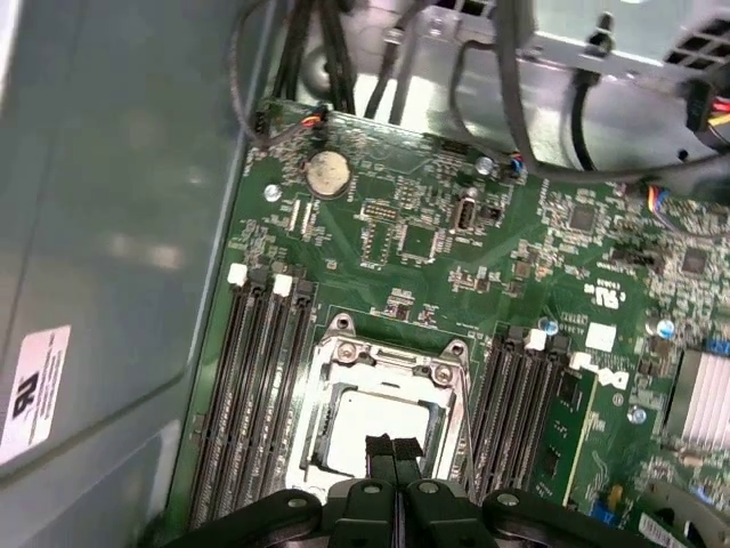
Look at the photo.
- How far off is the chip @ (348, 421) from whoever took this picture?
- 20.8cm
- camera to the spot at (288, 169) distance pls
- 21.3cm
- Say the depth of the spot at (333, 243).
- 21.4cm
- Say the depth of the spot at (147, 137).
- 12.9cm
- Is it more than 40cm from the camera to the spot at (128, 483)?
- no
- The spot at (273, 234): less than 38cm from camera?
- yes
